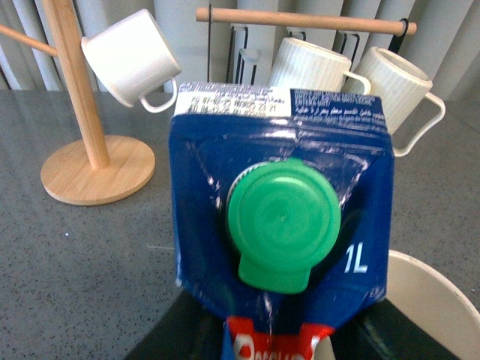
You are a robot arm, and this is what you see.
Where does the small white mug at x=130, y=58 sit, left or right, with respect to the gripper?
Left

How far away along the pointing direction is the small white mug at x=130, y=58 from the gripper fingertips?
0.213m

